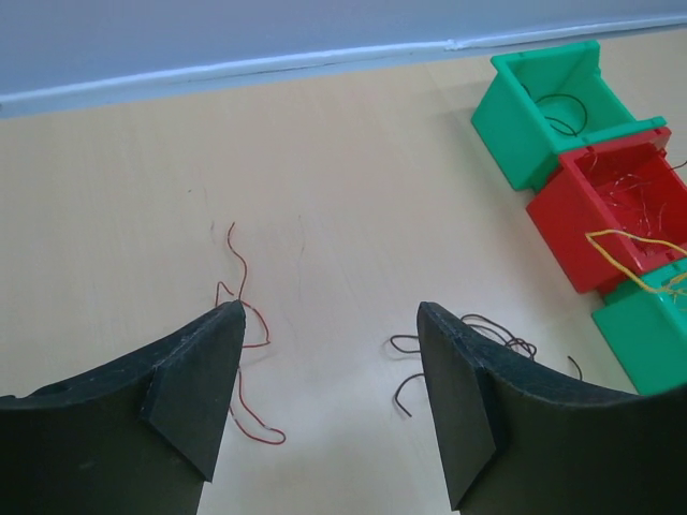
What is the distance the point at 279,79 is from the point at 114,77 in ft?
0.537

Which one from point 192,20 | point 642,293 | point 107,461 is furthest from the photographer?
point 192,20

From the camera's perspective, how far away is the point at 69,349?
300 mm

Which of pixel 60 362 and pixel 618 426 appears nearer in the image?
pixel 618 426

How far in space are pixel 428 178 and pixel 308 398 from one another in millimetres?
244

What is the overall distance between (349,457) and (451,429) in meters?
0.222

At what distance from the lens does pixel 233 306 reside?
138 millimetres

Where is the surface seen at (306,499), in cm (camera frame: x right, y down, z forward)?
(-2.7, 16.2, 28.6)

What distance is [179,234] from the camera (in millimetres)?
352

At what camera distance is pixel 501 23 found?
541mm

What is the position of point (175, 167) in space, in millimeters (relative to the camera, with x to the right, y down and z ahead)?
(-155, -87, 378)

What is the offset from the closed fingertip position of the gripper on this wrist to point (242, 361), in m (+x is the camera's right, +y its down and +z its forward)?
(-0.073, 0.057, 0.168)

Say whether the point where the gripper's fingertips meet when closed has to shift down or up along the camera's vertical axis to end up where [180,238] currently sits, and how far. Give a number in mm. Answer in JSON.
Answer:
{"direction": "up", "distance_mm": 37}

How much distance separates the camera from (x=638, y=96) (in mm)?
542

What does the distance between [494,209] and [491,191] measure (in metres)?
0.022

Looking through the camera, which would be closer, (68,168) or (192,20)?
(68,168)

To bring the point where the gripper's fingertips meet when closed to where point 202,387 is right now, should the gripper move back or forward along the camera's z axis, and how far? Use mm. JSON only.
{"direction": "back", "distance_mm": 43}

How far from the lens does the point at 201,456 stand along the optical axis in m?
0.106

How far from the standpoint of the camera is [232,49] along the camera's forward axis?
1.424 feet

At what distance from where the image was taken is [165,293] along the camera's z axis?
32.9 cm

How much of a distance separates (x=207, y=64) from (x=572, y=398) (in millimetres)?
474

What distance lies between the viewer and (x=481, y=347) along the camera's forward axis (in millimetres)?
99

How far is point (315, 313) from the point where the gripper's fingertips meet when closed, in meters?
0.196

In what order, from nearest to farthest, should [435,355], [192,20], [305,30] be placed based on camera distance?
1. [435,355]
2. [192,20]
3. [305,30]

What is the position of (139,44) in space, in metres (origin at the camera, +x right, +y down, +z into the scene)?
(-0.196, -0.207, 0.393)

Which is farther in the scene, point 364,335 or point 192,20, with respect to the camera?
point 192,20

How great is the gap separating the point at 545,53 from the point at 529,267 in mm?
220
